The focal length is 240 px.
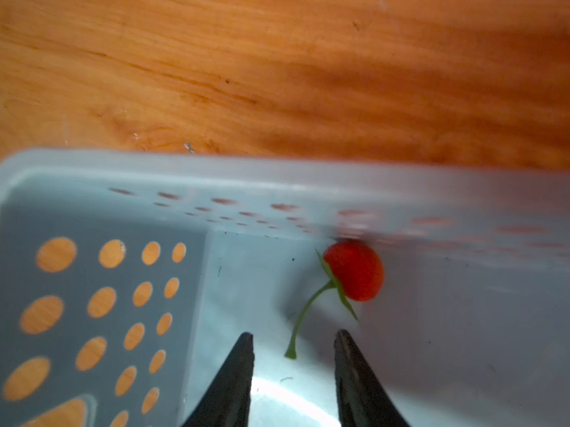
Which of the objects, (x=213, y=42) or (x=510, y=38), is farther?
(x=213, y=42)

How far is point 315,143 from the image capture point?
130mm

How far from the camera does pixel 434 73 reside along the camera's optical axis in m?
0.119

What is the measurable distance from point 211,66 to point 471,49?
148 millimetres

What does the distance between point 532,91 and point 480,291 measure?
92mm

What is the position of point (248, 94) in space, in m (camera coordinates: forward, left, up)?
(0.146, 0.022, 0.068)

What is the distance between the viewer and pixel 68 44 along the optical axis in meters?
0.192

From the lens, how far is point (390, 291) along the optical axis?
4.25 inches

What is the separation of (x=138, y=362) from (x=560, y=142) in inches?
8.00

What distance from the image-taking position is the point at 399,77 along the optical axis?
124 millimetres

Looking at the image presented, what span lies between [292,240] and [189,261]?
0.053m

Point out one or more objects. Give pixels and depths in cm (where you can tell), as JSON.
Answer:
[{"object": "strawberry", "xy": [356, 271], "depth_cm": 10.8}, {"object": "light-blue perforated basket", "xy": [71, 166]}, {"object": "thin stem", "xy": [308, 310], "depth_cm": 11.6}]

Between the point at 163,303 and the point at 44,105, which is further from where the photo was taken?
the point at 44,105

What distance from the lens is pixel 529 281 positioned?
0.312ft

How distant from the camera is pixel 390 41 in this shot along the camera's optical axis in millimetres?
128

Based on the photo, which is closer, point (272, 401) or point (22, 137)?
point (272, 401)

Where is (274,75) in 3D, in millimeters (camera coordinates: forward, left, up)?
(143, 6, 77)

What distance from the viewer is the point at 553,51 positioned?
0.107 m
